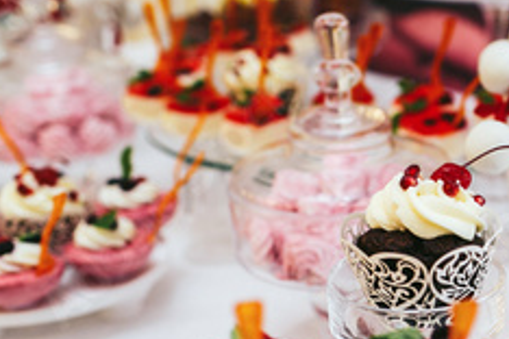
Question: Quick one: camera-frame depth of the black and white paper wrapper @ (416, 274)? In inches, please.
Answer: Around 28 in

